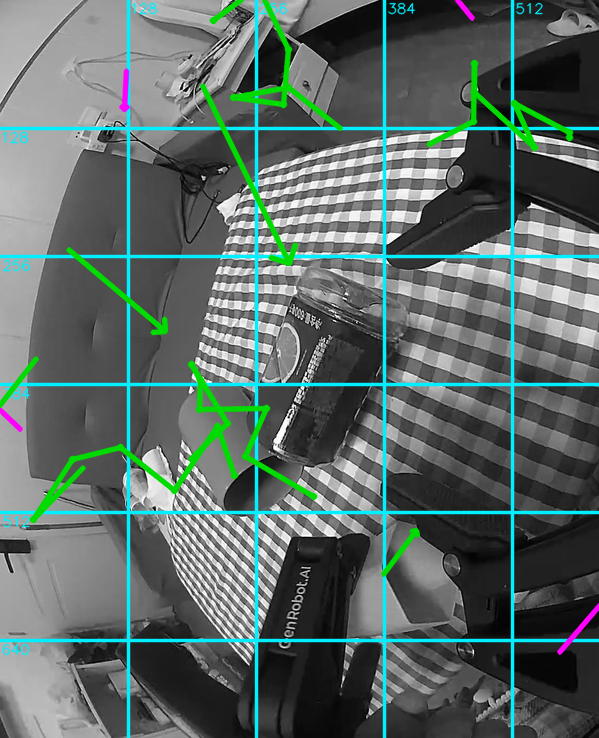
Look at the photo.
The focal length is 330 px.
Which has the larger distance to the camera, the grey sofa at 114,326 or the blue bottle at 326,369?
The grey sofa
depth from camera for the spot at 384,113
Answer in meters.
Approx. 0.825 m
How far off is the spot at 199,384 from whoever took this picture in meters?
Approx. 0.378 m
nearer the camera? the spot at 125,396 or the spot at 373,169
The spot at 373,169
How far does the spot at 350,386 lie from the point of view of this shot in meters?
Approx. 0.177 m
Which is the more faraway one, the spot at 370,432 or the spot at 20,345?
The spot at 20,345
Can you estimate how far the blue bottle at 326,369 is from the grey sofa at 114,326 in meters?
Approx. 0.983 m
